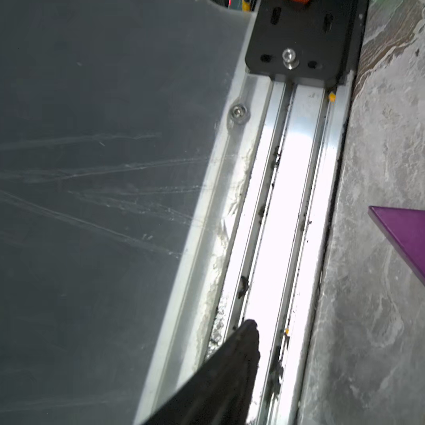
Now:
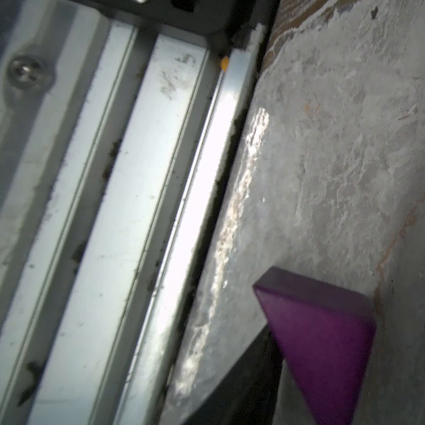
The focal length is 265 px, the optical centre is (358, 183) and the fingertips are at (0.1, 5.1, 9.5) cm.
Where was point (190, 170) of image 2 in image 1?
[317, 158]
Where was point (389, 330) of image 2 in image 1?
out of view
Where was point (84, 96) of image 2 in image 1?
[264, 122]
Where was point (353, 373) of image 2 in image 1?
out of view
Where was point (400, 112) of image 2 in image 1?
out of view
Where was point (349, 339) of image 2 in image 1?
out of view
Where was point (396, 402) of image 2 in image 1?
out of view
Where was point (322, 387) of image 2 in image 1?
[420, 251]
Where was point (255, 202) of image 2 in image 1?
[360, 170]
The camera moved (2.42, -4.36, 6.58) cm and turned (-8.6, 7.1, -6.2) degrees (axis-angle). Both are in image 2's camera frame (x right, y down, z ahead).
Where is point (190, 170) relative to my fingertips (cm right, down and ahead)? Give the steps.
In image 1: (317, 158)
Lens distortion: small
With the camera's turn undone = (317, 158) rotated by (8.6, -7.1, 6.2) degrees = (286, 109)
Disparity in x = 286 - 190 = 96 px
Pixels from centre = 286 - 358 = -72 px
Depth = (focal length · move right - pixels from centre · move ahead) / disparity = (265 · 2.42 - (-72) · 6.58) / 96 = (641.3 - (-473.76)) / 96 = 1115.06 / 96 = 11.6 cm
Right of the camera = (x - centre x) · depth / focal length = (190 - 358) · 11.6 / 265 = -7.4 cm
Down from the camera = (y - centre y) · depth / focal length = (170 - 183) · 11.6 / 265 = -0.6 cm
Offset = (right, down, depth) - fingertips = (-7.4, -0.6, 11.6) - (0.1, 5.1, 9.5) = (-7.5, -5.7, 2.1) cm
Between the fingers? no
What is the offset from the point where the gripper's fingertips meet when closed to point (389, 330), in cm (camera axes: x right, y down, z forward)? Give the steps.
In image 1: out of view, so can't triangulate
Depth by eye ≈ 11.1 cm
Right of the camera ≈ 1.3 cm
Down from the camera ≈ 5.7 cm
Offset = (right, down, depth) - fingertips = (1.3, 5.7, 11.1) - (0.1, 5.1, 9.5) = (1.2, 0.6, 1.6) cm
Between the fingers? maybe
